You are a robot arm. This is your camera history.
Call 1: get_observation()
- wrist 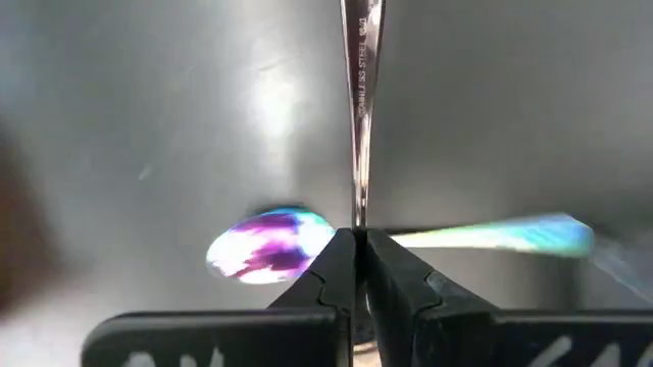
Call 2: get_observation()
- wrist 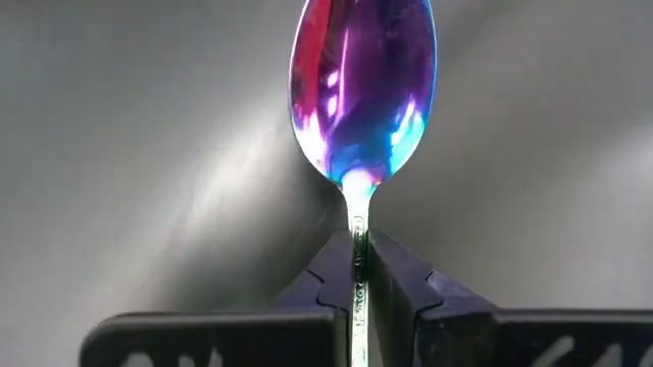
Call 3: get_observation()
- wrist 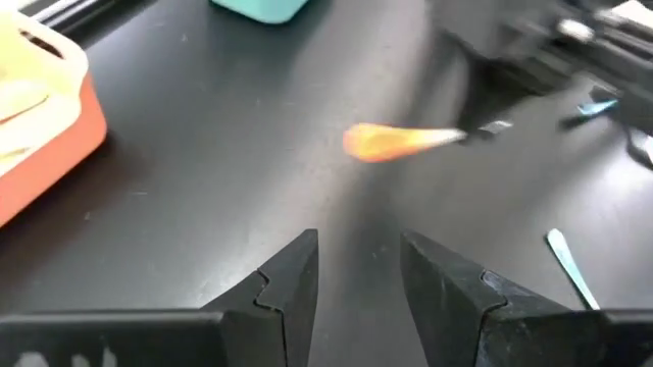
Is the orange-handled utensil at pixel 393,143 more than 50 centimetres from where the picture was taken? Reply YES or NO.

NO

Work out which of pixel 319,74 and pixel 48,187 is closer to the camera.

pixel 48,187

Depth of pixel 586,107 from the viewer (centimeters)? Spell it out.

forty-two centimetres

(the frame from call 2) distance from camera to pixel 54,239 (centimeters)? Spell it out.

eleven centimetres

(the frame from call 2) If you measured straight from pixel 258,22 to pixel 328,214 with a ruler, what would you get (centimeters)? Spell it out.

eight centimetres

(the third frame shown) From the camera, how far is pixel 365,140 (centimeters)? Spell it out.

thirty-four centimetres

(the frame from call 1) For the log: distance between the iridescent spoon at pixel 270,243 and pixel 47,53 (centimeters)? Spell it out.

seventeen centimetres

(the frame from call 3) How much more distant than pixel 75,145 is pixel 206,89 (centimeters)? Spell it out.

nine centimetres

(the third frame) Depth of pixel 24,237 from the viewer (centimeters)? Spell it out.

twenty-five centimetres

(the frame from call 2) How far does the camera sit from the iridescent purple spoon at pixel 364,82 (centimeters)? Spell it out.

ten centimetres

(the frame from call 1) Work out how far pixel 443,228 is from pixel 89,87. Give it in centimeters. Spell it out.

twenty-two centimetres

